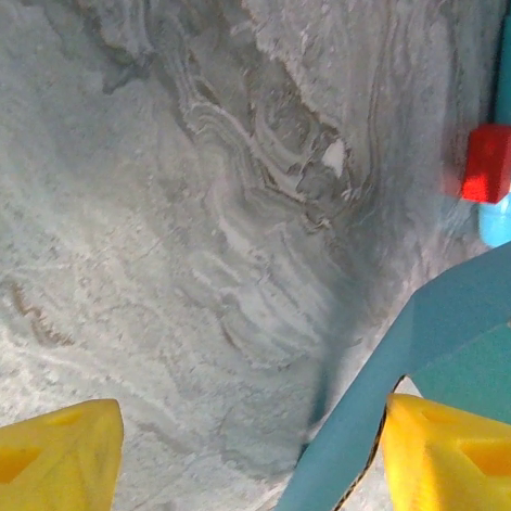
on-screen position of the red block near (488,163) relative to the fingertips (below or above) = above
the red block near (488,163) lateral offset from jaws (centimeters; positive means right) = 20
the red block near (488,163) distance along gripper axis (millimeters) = 286
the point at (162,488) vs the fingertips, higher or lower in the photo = lower
